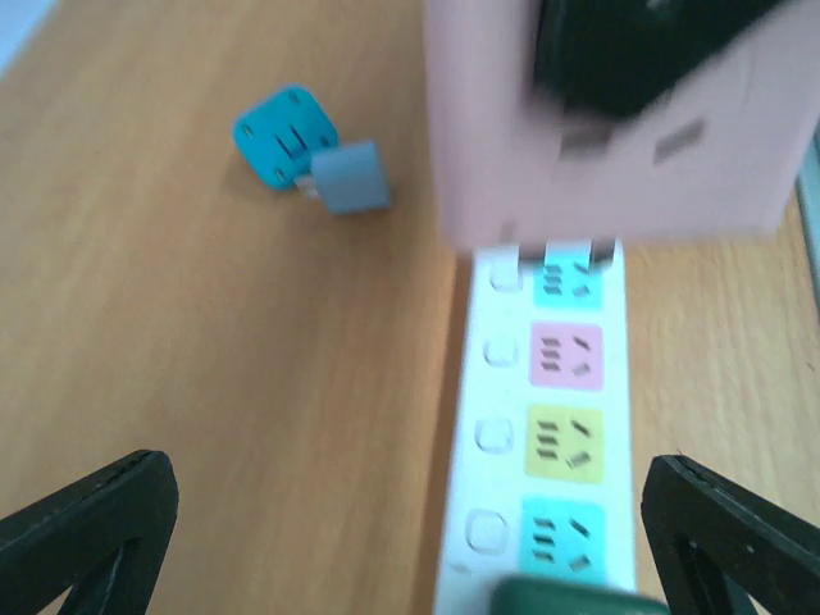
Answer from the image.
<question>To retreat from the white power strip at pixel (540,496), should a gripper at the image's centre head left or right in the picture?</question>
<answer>Left</answer>
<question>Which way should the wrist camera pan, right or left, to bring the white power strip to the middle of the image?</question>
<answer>Right</answer>
